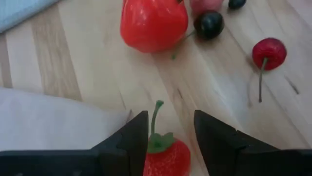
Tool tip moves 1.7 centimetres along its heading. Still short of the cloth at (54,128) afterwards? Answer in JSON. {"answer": true}
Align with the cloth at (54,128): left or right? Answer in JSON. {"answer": "left"}
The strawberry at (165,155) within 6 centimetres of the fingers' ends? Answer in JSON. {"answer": true}
